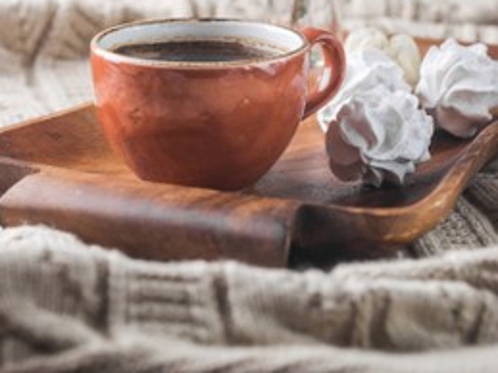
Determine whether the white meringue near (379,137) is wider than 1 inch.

Yes

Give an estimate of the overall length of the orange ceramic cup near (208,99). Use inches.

4.5 inches

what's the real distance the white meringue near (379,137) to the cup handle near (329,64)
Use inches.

2.3 inches

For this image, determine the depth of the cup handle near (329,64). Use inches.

34.2 inches

